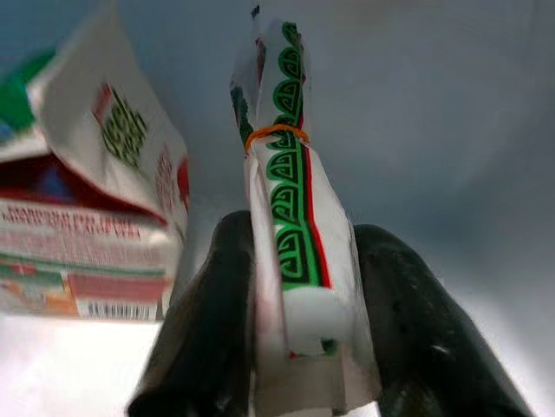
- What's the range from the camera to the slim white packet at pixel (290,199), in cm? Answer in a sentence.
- In camera coordinates, the slim white packet at pixel (290,199) has a depth of 7.3 cm.
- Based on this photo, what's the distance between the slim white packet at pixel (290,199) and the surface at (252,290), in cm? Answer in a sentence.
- Measured point to point, the slim white packet at pixel (290,199) and the surface at (252,290) are 2.0 cm apart.
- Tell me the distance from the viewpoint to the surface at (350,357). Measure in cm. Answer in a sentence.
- The camera is separated from the surface at (350,357) by 6.3 cm.
